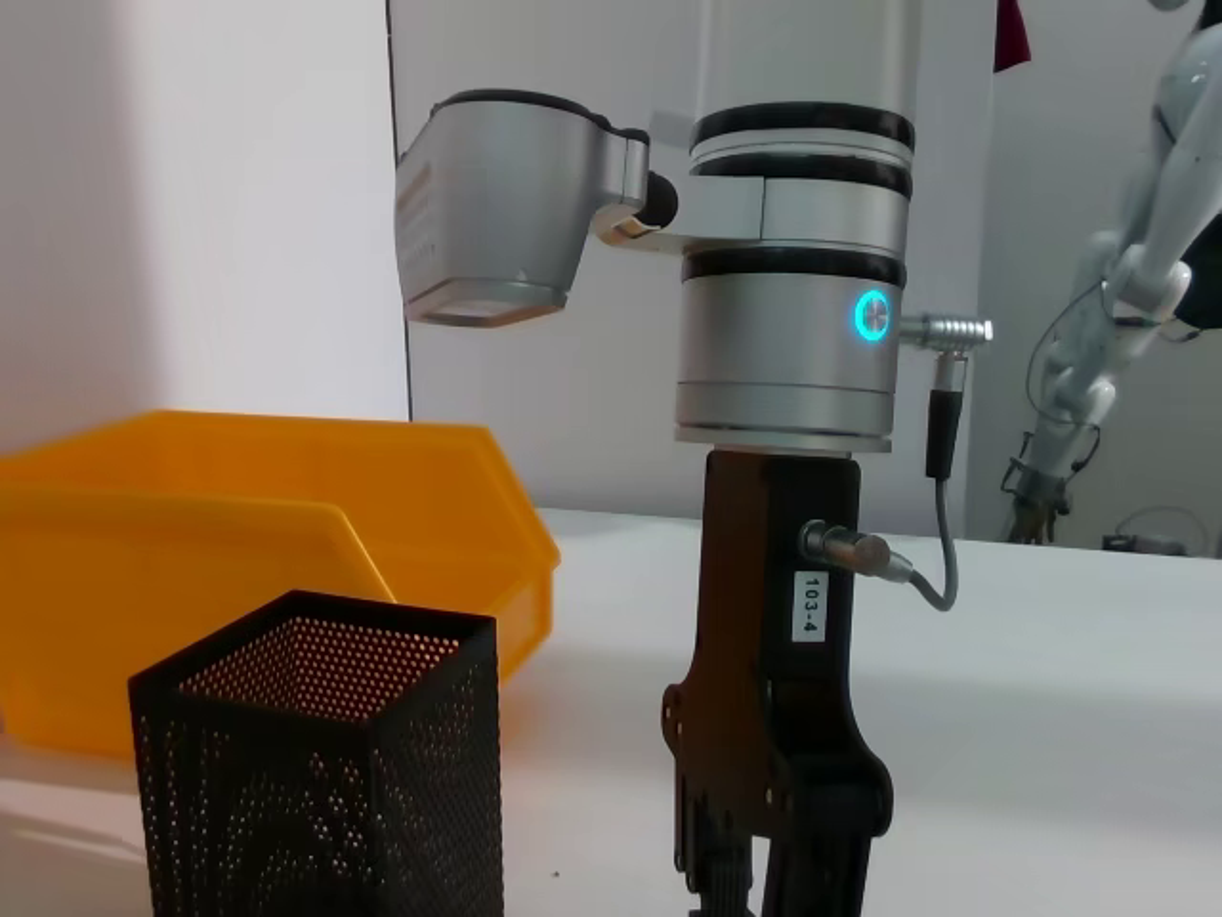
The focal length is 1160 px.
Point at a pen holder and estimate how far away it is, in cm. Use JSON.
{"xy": [316, 784], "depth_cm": 28.3}
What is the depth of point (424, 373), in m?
0.869
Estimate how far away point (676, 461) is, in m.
0.836
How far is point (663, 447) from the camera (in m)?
0.836
